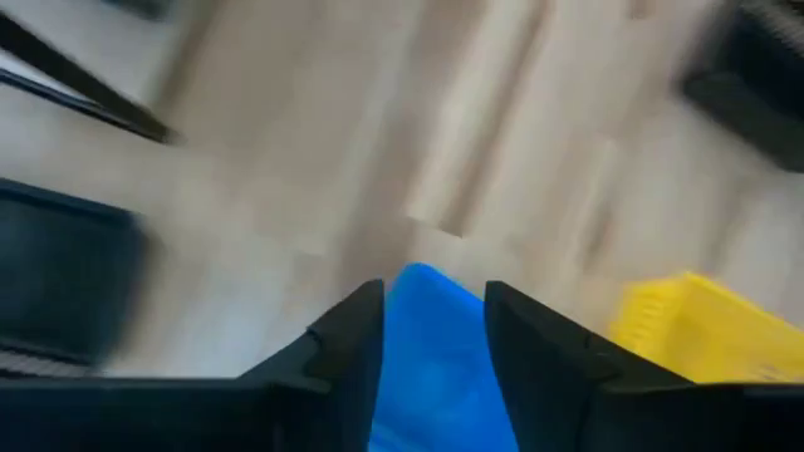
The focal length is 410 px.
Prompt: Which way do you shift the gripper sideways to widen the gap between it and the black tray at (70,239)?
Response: right

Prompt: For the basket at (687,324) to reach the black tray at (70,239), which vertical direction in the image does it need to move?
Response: up

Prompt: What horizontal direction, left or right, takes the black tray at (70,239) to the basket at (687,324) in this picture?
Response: right

